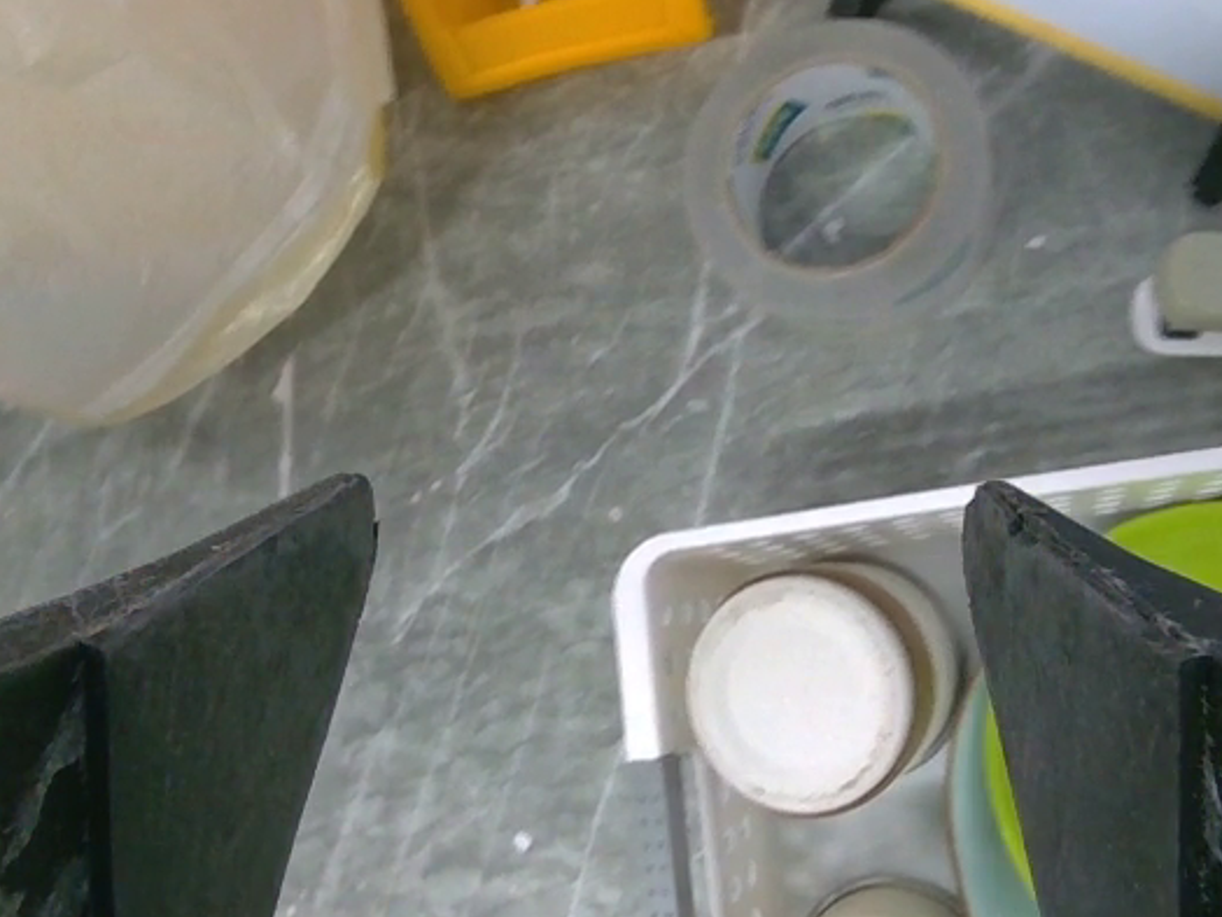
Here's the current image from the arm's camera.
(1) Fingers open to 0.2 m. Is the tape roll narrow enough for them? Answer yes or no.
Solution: Yes
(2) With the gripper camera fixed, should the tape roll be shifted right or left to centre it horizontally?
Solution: Left
